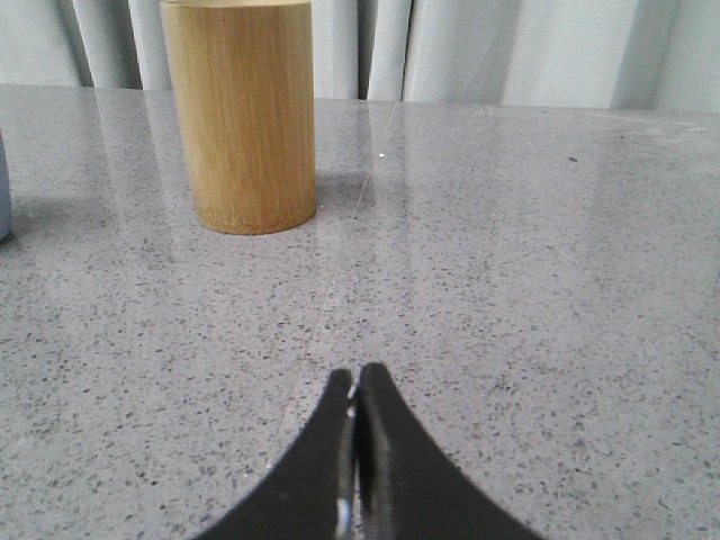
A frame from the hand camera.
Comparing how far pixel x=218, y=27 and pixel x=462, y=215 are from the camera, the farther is pixel x=462, y=215.
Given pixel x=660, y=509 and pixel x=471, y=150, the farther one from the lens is pixel x=471, y=150.
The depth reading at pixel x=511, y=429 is 20.3cm.
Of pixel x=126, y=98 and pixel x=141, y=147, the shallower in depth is pixel x=141, y=147.
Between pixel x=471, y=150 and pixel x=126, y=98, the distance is 40.2cm.
